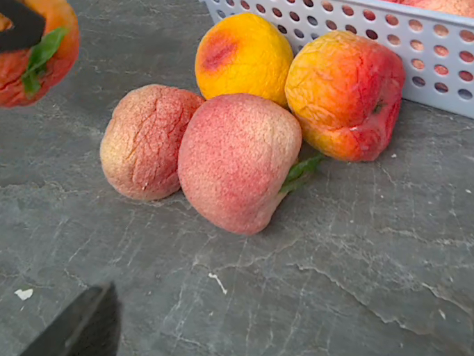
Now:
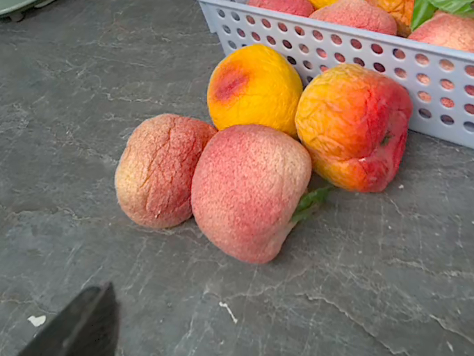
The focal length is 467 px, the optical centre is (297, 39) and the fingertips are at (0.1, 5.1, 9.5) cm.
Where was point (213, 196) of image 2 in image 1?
[200, 167]
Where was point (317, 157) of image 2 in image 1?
[307, 126]
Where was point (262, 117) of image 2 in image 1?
[251, 87]
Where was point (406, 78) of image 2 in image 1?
[400, 45]
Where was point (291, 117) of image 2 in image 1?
[281, 87]
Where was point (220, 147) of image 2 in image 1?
[207, 117]
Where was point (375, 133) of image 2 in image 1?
[367, 101]
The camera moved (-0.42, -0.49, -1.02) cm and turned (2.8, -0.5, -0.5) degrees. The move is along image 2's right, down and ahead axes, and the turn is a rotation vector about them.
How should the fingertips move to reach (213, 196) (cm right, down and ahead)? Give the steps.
Match in image 1: (200, 167)
Lens distortion: small, but non-square pixels can throw off triangulation
Depth ~ 24.4 cm
Right of the camera ~ -4.4 cm
Down from the camera ~ 7.6 cm
From the fingertips = (right, down, depth) - fingertips = (-4.4, 7.6, 24.4) - (0.1, 5.1, 9.5) = (-4.5, 2.5, 14.9) cm
If I closed now, would that point be between the fingertips? no
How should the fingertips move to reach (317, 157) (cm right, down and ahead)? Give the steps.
Match in image 1: (307, 126)
Lens distortion: small
With the camera's turn undone = (307, 126) rotated by (-2.8, 0.5, 0.5) degrees = (310, 150)
Shift in x = 310 - 317 = -7 px, too small to triangulate
Depth ~ 28.1 cm
Right of the camera ~ 1.2 cm
Down from the camera ~ 6.6 cm
From the fingertips = (right, down, depth) - fingertips = (1.2, 6.6, 28.1) - (0.1, 5.1, 9.5) = (1.1, 1.5, 18.6) cm
If I closed now, would that point be between the fingertips? no
